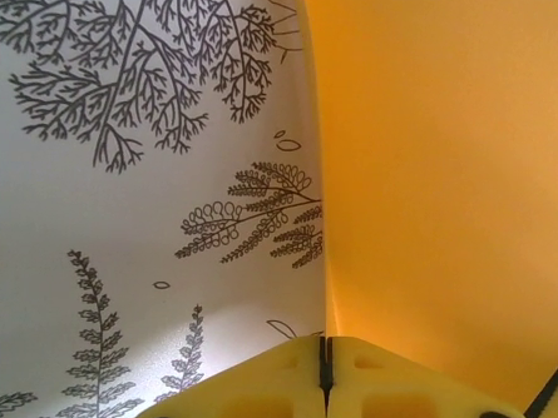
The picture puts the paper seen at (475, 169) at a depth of 4 inches.
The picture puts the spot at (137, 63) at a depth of 3 inches.
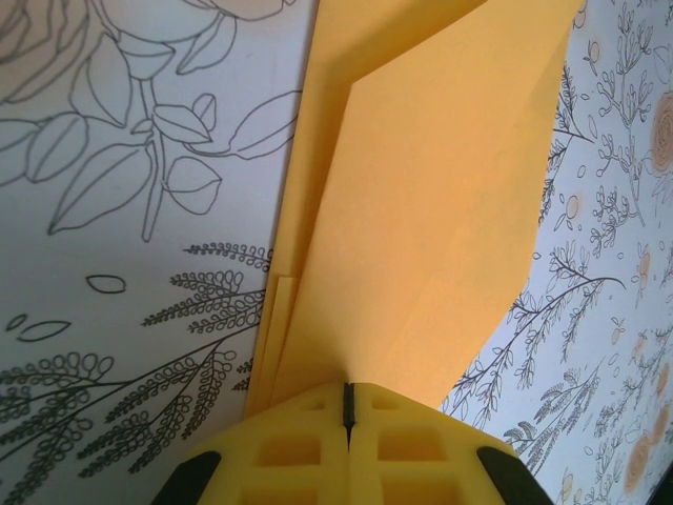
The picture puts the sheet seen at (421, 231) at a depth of 4 inches.
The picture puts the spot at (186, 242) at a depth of 3 inches.
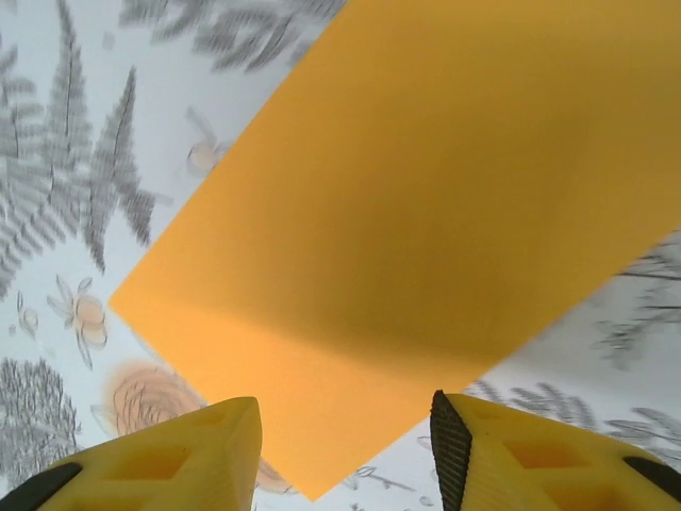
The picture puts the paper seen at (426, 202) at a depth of 4 inches.
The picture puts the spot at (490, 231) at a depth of 4 inches.
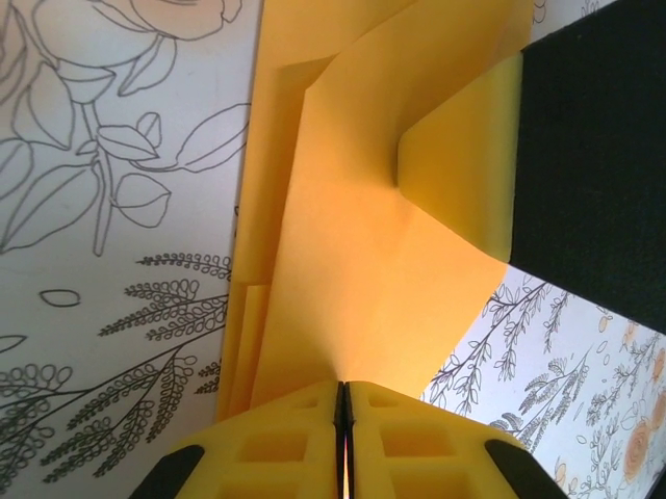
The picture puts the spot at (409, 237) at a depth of 4 inches.
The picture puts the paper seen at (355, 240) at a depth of 4 inches.
